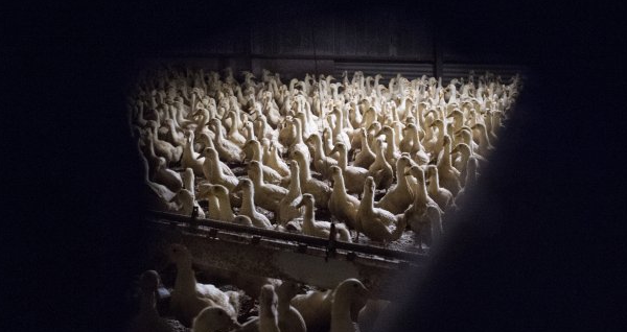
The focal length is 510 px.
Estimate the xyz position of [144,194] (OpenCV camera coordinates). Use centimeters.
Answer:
(-103, 18, 309)

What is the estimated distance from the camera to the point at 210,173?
4.45 m

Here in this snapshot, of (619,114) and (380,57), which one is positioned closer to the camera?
(619,114)

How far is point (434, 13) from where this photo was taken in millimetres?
11396

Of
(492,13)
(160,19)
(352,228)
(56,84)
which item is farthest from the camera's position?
(492,13)

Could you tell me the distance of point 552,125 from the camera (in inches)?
240

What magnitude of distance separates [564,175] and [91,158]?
3584 mm

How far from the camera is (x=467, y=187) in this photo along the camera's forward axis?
3799mm

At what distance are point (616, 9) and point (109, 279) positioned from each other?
183 inches

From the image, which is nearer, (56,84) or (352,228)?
(56,84)

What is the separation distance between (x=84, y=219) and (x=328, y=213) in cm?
209

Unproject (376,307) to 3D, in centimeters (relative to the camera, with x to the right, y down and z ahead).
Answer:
(29, 66, 233)

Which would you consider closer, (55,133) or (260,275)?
(55,133)

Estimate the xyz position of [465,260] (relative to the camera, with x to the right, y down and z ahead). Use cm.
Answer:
(79, 49, 262)

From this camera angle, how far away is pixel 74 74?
2.06 m

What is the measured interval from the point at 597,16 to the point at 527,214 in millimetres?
2686

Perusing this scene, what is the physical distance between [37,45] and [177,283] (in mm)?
1353

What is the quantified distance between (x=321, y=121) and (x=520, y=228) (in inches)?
160

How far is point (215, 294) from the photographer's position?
2680 mm

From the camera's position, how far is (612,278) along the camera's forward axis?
241 centimetres

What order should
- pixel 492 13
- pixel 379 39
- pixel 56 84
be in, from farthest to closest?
pixel 379 39, pixel 492 13, pixel 56 84

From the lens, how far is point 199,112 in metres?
7.02

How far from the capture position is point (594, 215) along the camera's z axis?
10.3 feet
